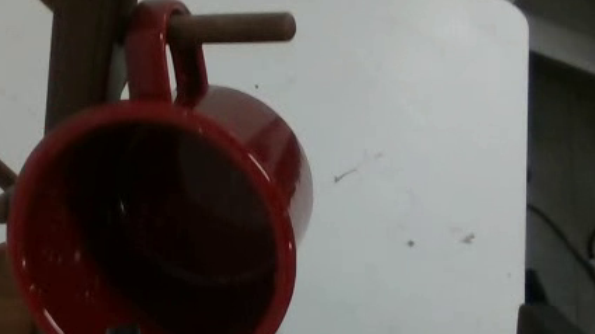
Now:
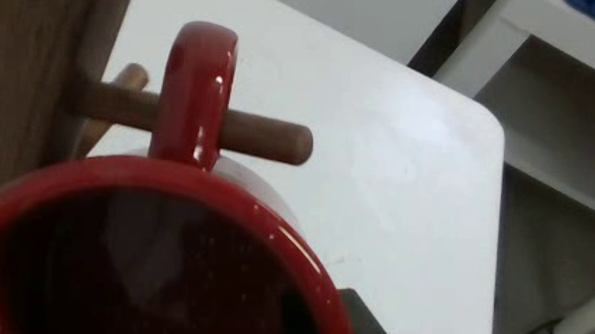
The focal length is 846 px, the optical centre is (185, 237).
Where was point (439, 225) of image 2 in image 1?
[469, 113]
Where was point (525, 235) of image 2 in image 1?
[589, 130]
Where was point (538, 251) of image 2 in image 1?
out of view
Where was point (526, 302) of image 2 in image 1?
out of view
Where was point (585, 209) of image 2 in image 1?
out of view
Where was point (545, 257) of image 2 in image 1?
out of view
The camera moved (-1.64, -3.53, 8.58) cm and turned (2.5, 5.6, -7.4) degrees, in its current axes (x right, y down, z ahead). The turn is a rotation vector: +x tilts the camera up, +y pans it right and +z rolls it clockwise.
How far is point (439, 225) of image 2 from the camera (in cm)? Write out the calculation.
Match in image 1: (469, 113)
Lens distortion: small
With the camera's turn undone = (469, 113) rotated by (-2.5, -5.6, 7.4) degrees = (389, 184)
Parallax in x = 389 - 439 = -50 px
Pixels from centre = 389 - 185 = 204 px
Depth = (focal length · move right - pixels from centre · move ahead) / parallax = (846 · (-1.64) - 204 · 8.58) / (-50) = (-1387.44 - 1750.32) / (-50) = -3137.76 / (-50) = 62.8 cm
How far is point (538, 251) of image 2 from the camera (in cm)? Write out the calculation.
Match in image 1: out of view, so can't triangulate
Estimated depth ≈ 146.8 cm
